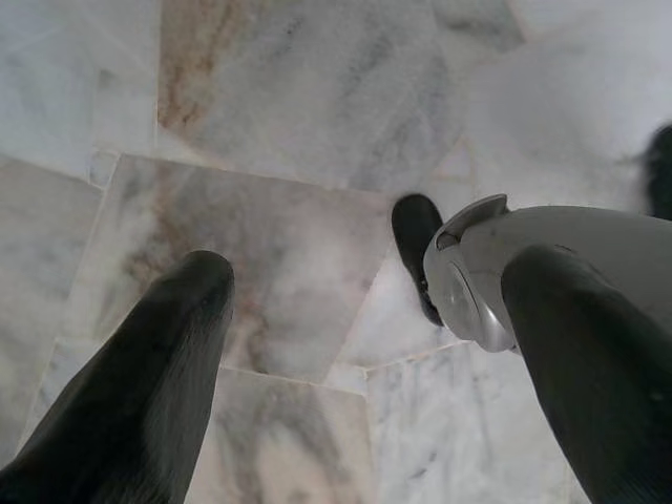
- How much distance separates the camera from the surface at (x=644, y=319) in cm? Answer in JSON.
- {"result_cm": 6.8}
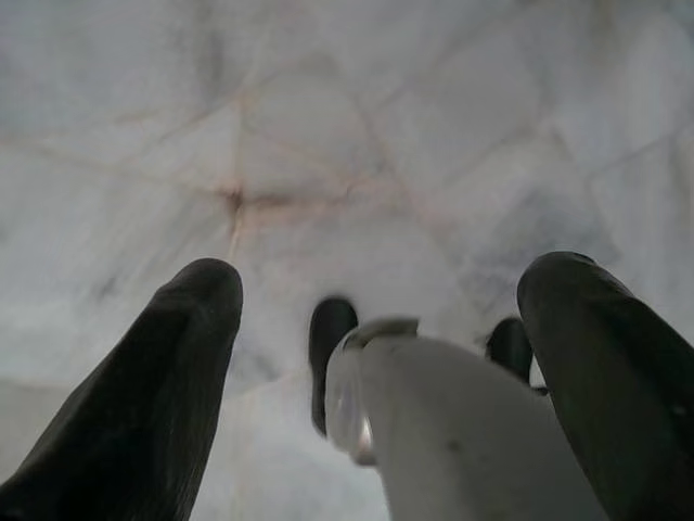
- How much distance separates the camera from the surface at (x=477, y=253) in cm? Answer in JSON.
- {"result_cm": 64.8}
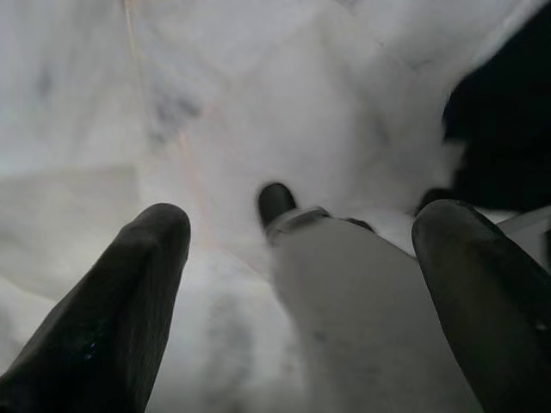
- How much distance separates the camera from the surface at (x=209, y=275) in cm? Answer in JSON.
- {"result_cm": 61.0}
